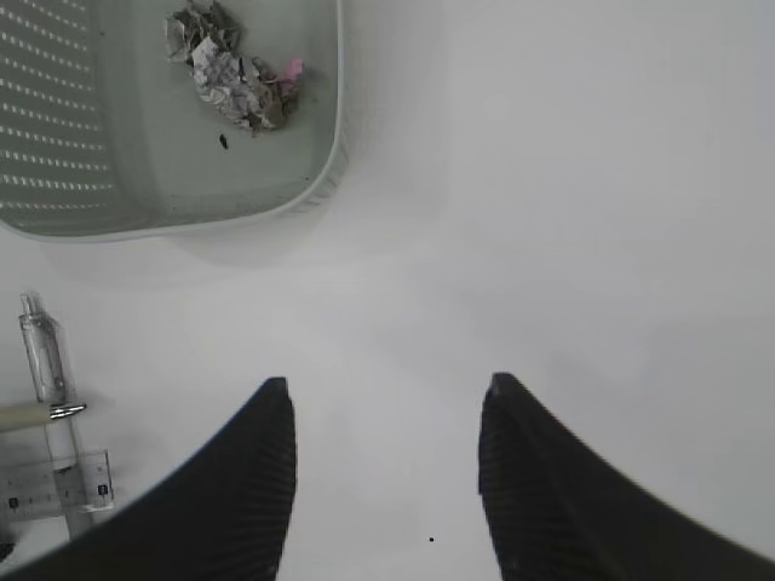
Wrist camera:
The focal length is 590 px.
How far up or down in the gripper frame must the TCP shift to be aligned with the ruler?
The gripper's vertical error to the ruler, expressed in its own frame, is 16.5 cm down.
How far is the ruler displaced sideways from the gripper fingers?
To be in line with the ruler, the fingertips should slide 17.5 cm to the left.
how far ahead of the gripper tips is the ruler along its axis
The approach-axis offset between the TCP and the ruler is 14.5 cm.
